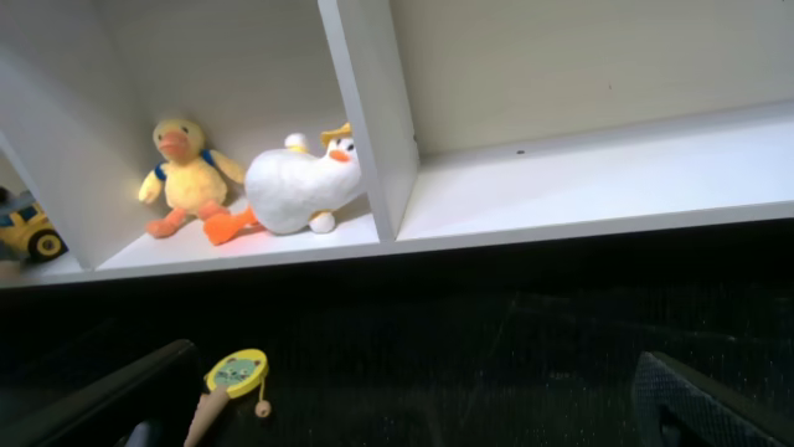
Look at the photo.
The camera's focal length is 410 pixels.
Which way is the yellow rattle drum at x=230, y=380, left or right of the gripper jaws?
In this image, the yellow rattle drum at x=230, y=380 sits on the gripper's left.
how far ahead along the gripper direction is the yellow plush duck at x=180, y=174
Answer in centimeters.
Measured along the approach axis, the fingertips are short of the yellow plush duck at x=180, y=174 by 30.0 centimeters.
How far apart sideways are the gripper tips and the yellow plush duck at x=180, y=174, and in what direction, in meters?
The lateral shift required before the jaws line up with the yellow plush duck at x=180, y=174 is 0.247 meters to the left.
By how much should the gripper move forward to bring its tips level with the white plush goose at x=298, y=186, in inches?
The remaining forward travel before the fingers are even with the white plush goose at x=298, y=186 is 9.0 inches.
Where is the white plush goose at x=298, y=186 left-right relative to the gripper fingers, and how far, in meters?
The off-center distance of the white plush goose at x=298, y=186 from the gripper centerline is 0.097 meters to the left.
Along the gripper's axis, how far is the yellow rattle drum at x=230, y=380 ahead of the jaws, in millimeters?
Moving straight along its axis, the tool tip reaches the level of the yellow rattle drum at x=230, y=380 after 123 millimeters.
